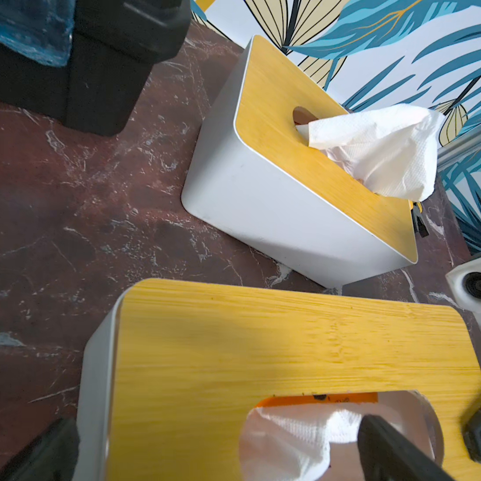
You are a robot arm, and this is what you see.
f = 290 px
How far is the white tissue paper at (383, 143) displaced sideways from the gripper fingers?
12.6 centimeters right, approximately.
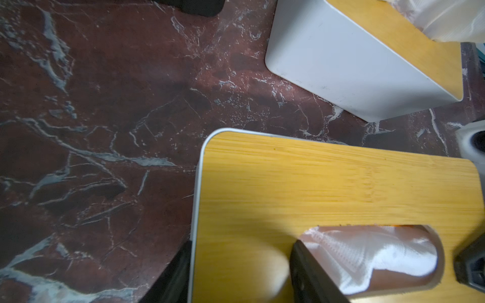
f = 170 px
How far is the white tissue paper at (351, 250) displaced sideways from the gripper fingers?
6.4 centimeters right, approximately.
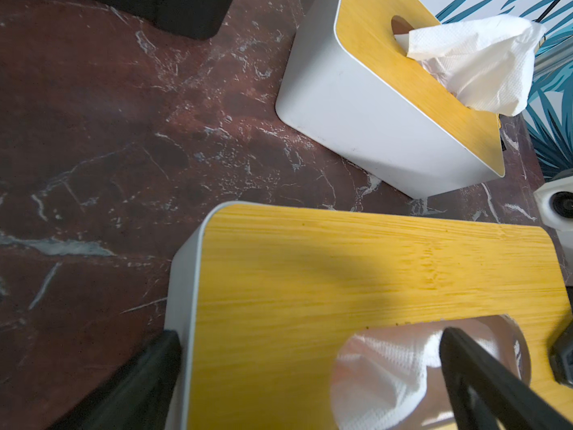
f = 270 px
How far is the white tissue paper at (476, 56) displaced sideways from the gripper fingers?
12.9 centimeters right, approximately.
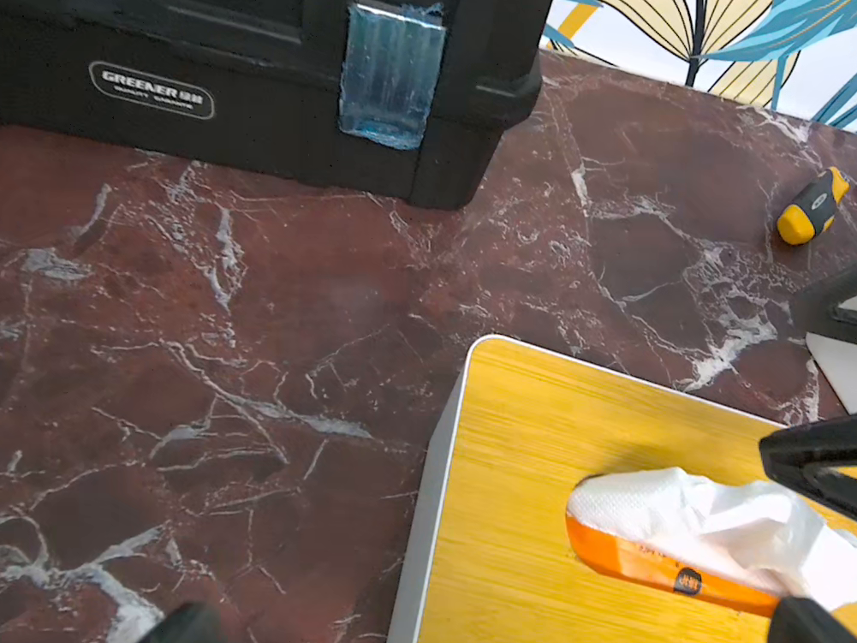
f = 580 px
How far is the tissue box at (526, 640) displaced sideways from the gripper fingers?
1.1 centimeters right, approximately.
